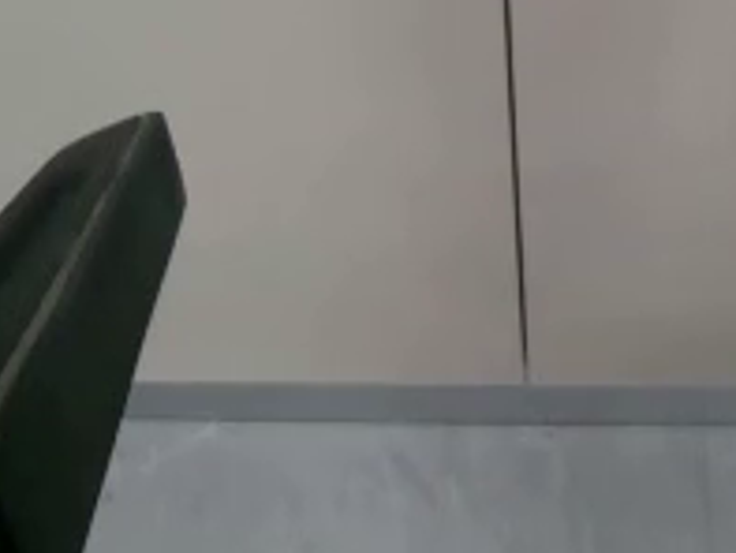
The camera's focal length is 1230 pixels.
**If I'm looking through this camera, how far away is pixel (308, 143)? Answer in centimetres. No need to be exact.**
Close to 64 cm.

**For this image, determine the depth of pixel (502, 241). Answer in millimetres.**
Roughly 682 mm from the viewpoint.

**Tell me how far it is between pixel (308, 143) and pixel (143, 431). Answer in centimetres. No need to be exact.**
The distance is about 33 cm.

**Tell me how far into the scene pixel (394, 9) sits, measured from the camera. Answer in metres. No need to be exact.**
I'd estimate 0.58 m.

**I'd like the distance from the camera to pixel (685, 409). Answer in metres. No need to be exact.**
Depth: 0.84 m.

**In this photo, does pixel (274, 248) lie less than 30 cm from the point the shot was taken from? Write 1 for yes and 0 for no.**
0

